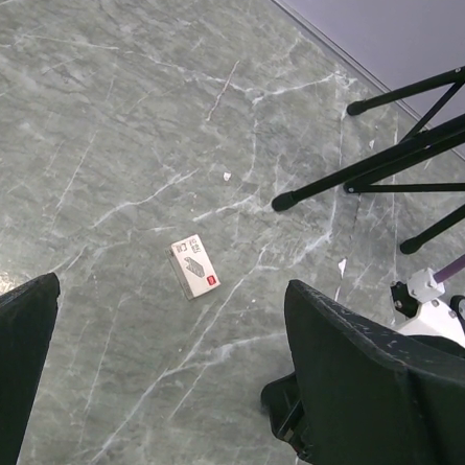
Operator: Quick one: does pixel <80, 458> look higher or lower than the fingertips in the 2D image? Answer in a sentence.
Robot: Pixel <80, 458> is lower in the 2D image.
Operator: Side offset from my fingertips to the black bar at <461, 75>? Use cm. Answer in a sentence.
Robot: The sideways correction needed to align the end effector with the black bar at <461, 75> is 25.0cm right.
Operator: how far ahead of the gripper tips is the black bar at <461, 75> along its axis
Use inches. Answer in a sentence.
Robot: To be level with the black bar at <461, 75>, the gripper must still advance 10.5in.
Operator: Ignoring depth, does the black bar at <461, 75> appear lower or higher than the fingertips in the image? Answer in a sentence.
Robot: In the image, the black bar at <461, 75> appears higher than the fingertips.
